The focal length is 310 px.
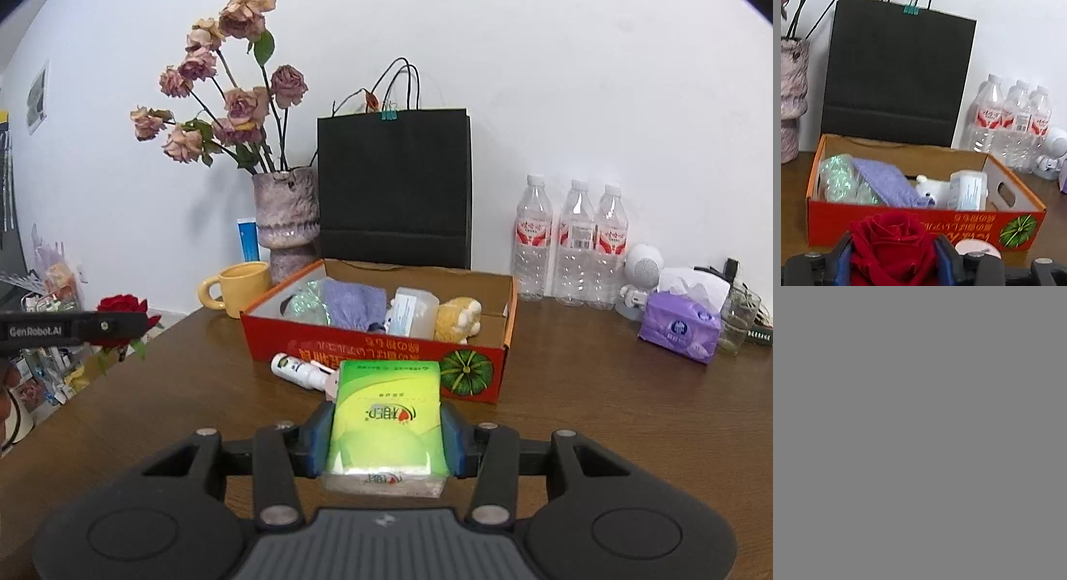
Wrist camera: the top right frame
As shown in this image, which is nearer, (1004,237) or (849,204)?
(849,204)

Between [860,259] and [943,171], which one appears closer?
[860,259]

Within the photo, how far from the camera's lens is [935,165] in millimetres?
616

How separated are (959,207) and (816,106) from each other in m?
0.406

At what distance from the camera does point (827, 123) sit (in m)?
0.549

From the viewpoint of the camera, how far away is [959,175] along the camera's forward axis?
1.424 ft

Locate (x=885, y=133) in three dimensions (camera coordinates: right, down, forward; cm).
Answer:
(-7.2, -1.7, 58.2)

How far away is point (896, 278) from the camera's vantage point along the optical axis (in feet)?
0.402

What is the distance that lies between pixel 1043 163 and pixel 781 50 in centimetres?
68.4

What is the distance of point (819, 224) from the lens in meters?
0.353

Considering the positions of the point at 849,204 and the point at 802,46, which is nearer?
the point at 849,204

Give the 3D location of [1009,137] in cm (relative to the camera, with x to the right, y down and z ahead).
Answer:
(20.9, -1.6, 74.5)

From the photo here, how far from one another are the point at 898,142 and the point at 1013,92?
1.090ft

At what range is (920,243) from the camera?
0.132 metres

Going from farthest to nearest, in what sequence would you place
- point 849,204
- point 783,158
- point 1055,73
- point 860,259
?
point 1055,73, point 783,158, point 849,204, point 860,259

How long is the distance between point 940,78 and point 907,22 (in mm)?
122

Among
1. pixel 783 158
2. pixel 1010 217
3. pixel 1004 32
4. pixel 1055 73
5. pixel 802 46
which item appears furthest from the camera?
pixel 1055 73

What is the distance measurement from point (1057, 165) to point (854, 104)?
0.563 meters

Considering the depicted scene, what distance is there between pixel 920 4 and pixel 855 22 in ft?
0.626

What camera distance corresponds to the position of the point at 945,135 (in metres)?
0.615

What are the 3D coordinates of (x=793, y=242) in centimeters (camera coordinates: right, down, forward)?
(-16.7, 12.7, 36.1)

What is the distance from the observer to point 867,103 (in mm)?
557

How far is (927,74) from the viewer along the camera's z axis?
1.864 feet
